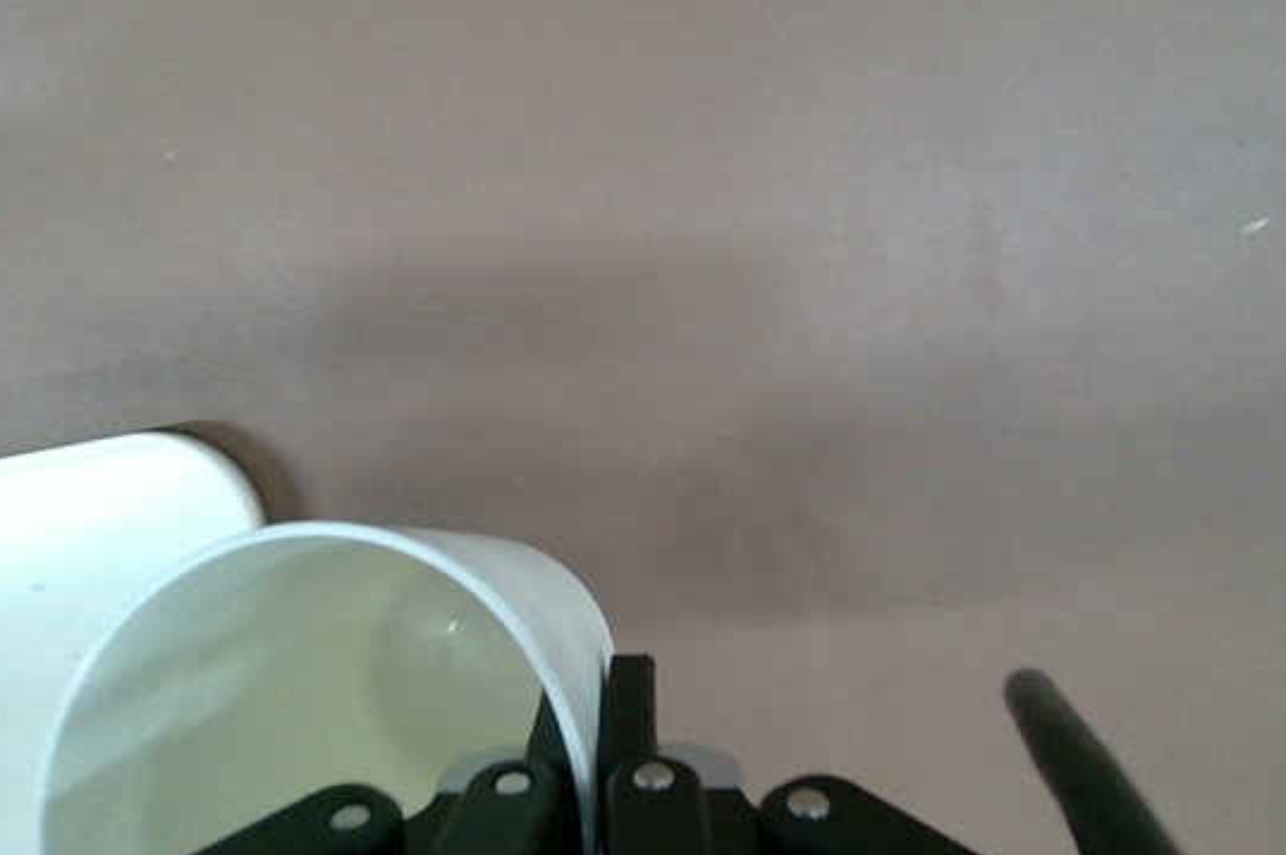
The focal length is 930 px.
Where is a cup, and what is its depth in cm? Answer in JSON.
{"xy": [309, 655], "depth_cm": 17.5}
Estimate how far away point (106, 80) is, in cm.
27.8
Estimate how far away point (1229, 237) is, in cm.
26.0
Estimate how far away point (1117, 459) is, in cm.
26.8
